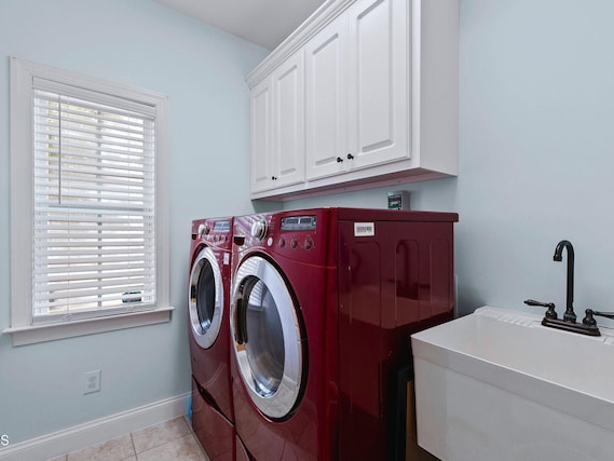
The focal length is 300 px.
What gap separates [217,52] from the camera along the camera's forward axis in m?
2.31

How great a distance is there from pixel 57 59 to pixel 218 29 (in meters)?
1.07

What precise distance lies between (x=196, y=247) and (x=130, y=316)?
0.66 metres

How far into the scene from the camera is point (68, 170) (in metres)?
1.82

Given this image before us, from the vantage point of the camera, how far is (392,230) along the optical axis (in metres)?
1.04

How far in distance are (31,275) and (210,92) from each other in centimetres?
161

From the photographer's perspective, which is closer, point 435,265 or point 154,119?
point 435,265

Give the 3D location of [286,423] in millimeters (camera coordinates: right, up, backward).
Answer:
(-67, -650, -1020)

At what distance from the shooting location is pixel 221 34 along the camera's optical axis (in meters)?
2.32

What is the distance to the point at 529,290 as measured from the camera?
48.8 inches

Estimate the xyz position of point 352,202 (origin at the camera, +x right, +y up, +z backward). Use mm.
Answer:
(306, 186, -1999)

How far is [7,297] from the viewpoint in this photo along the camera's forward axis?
165 centimetres

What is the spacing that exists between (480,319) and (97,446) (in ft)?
7.35

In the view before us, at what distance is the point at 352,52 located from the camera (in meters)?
1.51

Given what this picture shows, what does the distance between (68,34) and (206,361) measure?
202 centimetres

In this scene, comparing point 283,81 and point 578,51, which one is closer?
point 578,51

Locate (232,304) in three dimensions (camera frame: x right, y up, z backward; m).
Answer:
(-0.32, -0.33, -1.35)

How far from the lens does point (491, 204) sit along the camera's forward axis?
135 centimetres

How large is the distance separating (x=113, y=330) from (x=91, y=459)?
68cm

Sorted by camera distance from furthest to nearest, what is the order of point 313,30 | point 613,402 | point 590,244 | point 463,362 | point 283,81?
1. point 283,81
2. point 313,30
3. point 590,244
4. point 463,362
5. point 613,402

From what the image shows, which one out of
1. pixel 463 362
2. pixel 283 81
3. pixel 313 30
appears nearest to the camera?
pixel 463 362

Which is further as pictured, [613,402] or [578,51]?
[578,51]

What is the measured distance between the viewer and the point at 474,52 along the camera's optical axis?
140 centimetres
